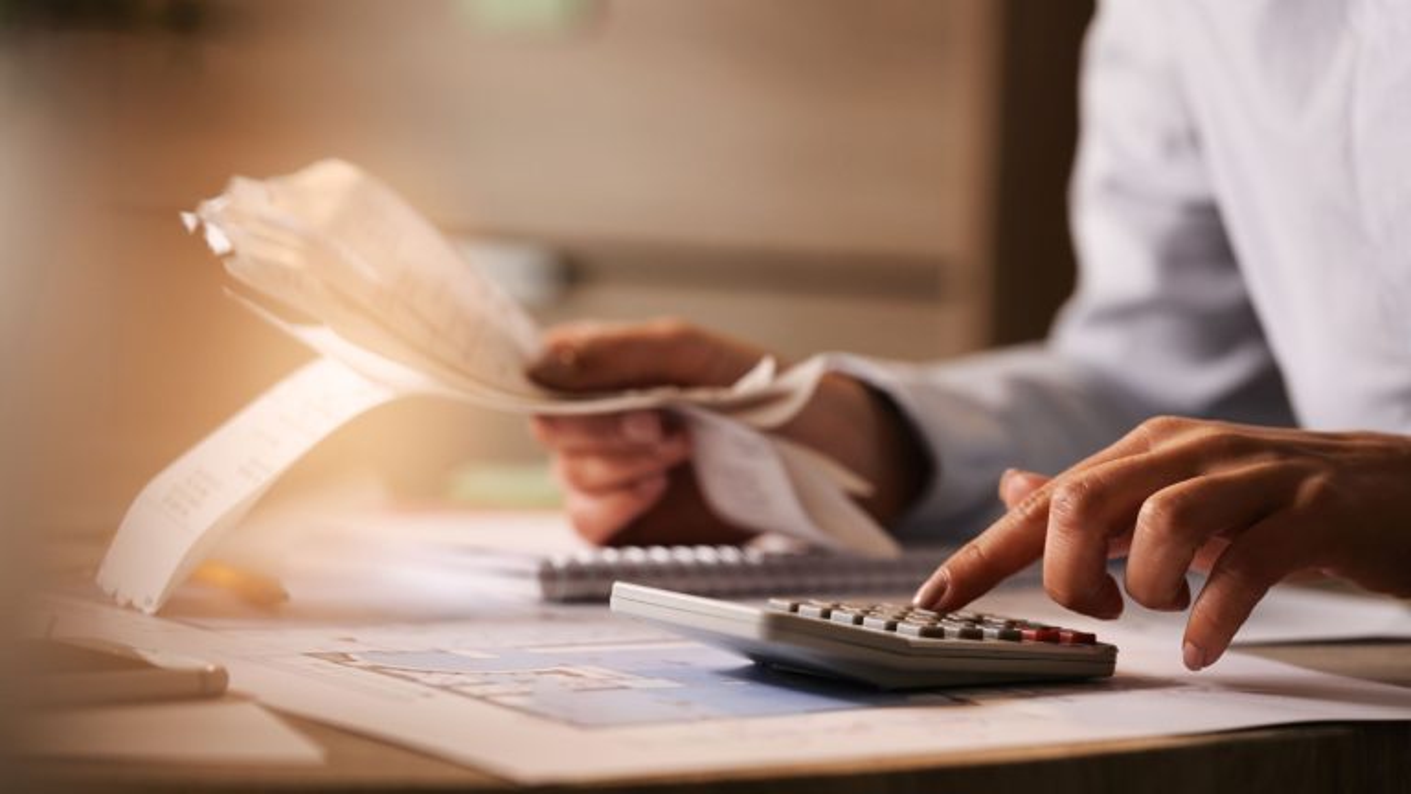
- the calculator span: 163 mm.
- camera range to the calculator keypad: 859 mm.
- d(the calculator @ x=877, y=640, the calculator keypad @ x=932, y=623): 37 mm.
